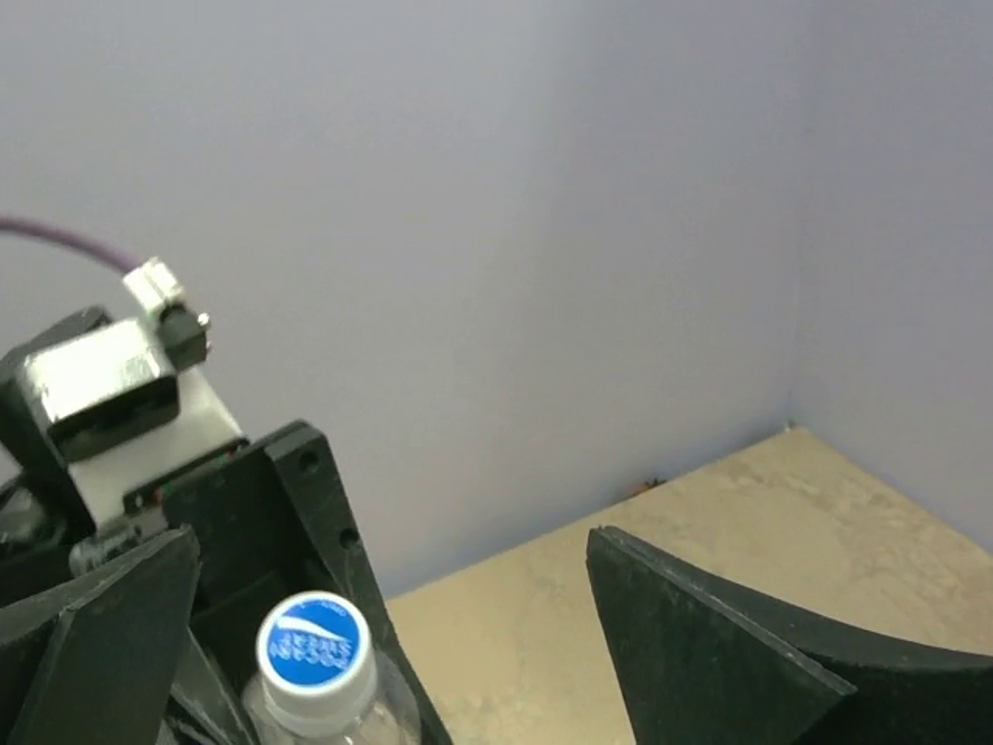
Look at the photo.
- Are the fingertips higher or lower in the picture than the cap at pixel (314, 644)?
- Higher.
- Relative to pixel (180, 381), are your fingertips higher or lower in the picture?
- Lower.
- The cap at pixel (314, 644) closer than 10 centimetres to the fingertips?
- Yep.
